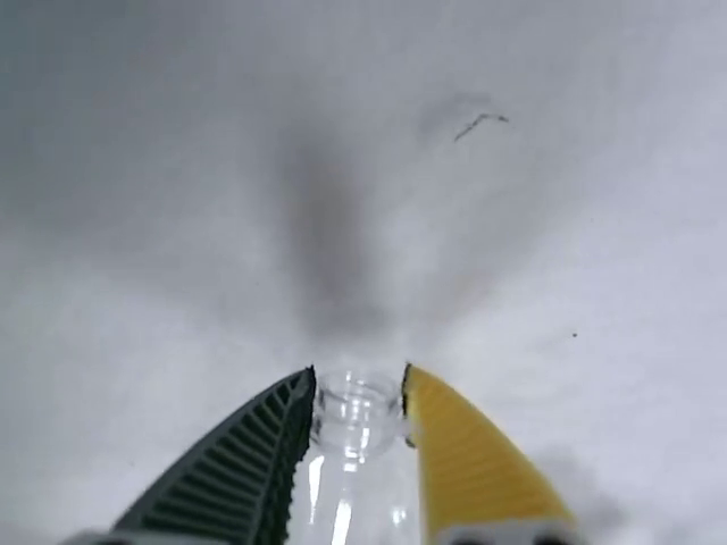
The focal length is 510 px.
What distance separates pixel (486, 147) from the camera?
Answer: 5.3 inches
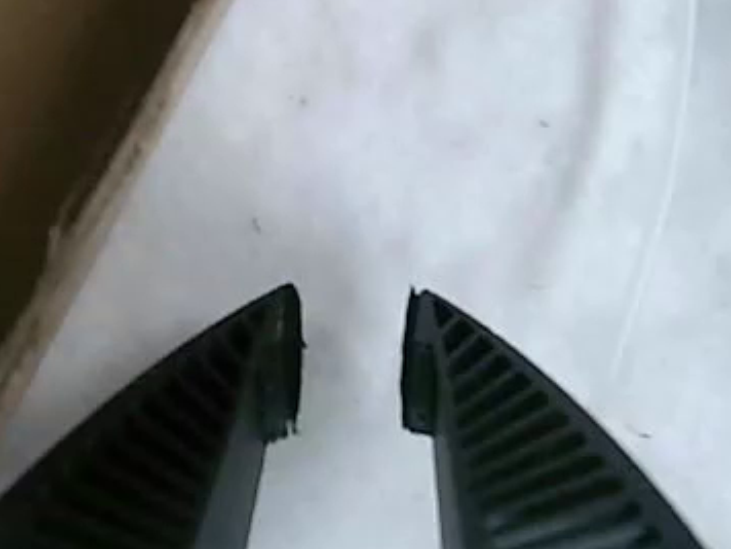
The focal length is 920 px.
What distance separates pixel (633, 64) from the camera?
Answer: 6.7 inches
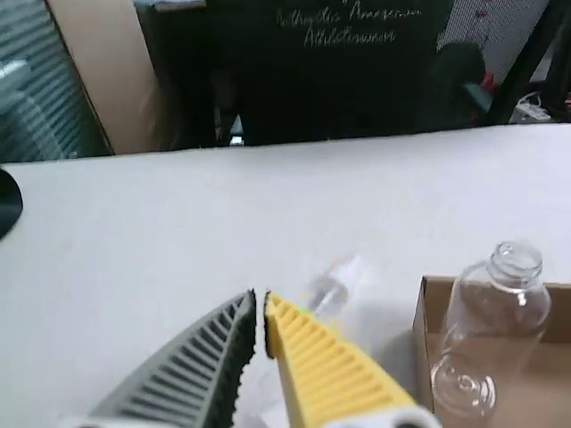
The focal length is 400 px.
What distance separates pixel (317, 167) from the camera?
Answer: 17.2 inches
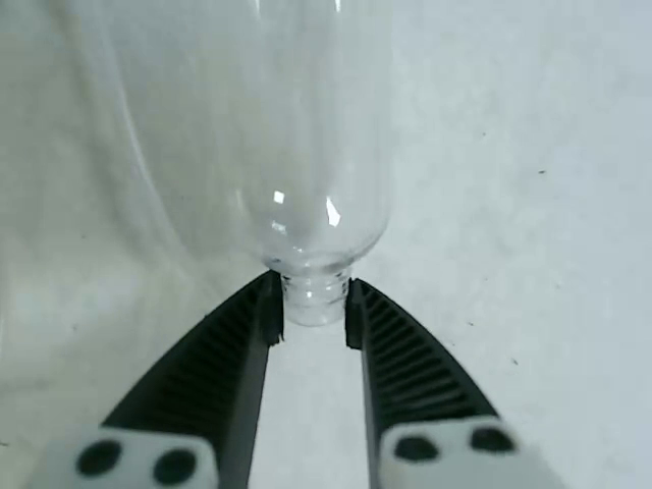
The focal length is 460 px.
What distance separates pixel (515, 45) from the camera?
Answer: 5.7 inches
